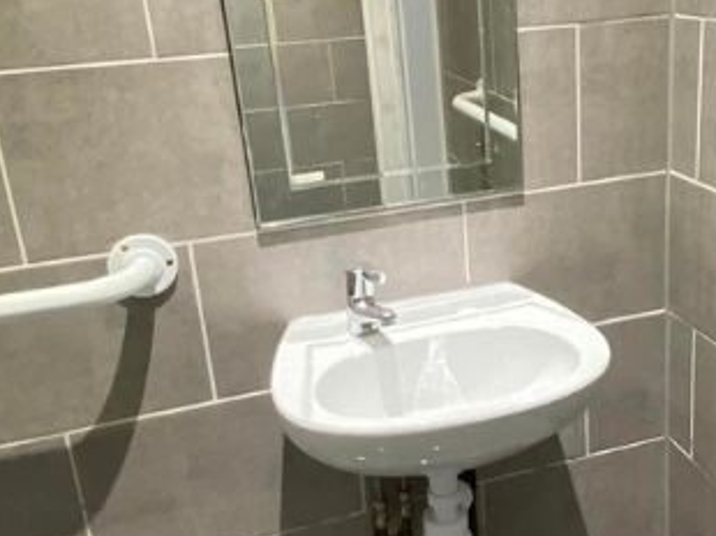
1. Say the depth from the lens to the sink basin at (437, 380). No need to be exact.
1.8 metres
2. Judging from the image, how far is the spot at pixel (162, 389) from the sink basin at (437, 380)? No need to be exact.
0.4 metres
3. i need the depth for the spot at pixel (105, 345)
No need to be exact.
1.6 metres
